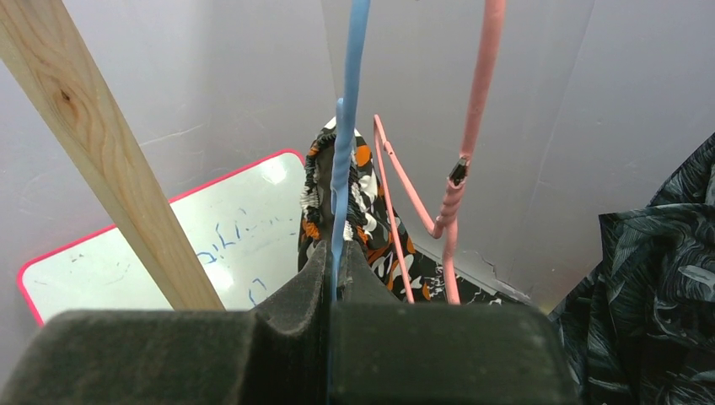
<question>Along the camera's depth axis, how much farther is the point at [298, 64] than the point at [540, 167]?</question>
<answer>approximately 0.142 m</answer>
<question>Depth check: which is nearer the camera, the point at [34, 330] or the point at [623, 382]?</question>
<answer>the point at [623, 382]</answer>
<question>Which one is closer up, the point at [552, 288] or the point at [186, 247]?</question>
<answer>the point at [186, 247]</answer>
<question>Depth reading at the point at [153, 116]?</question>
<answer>approximately 0.521 m</answer>
